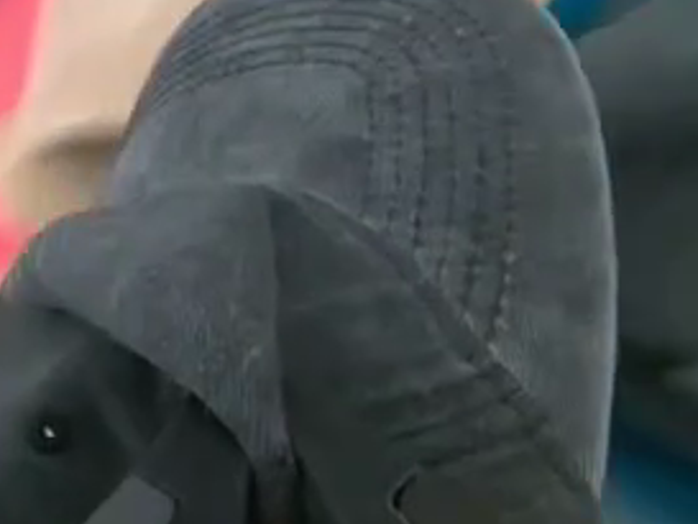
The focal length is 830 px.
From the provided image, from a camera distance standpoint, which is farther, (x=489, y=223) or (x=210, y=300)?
(x=489, y=223)

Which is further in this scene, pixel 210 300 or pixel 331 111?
pixel 331 111

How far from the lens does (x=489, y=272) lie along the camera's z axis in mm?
129

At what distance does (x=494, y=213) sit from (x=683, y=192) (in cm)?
16.4

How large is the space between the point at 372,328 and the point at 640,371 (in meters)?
0.202

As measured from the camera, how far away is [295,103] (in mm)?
145

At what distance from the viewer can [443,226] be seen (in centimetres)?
13.2

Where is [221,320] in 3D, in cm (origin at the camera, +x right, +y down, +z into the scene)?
(-1.5, 0.7, 9.7)

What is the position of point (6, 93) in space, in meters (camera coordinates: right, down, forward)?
(-0.153, -0.076, 0.350)

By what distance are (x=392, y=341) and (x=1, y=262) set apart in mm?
251

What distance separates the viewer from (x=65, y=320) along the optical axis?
4.24 inches

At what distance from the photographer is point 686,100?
0.898 ft

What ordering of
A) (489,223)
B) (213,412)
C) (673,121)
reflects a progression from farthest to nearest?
(673,121), (489,223), (213,412)

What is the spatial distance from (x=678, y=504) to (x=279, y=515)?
0.784ft

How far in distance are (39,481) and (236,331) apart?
36 mm

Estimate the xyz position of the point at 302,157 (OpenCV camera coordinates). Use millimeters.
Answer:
(-8, -17, 139)

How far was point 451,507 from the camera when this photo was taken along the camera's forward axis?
0.071 m

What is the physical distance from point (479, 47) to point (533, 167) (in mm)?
25

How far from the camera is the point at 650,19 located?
0.286 m

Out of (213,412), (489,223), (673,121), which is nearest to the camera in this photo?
(213,412)

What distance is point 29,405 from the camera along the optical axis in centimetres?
10.5

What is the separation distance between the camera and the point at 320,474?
76mm

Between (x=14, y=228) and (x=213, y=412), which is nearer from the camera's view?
(x=213, y=412)
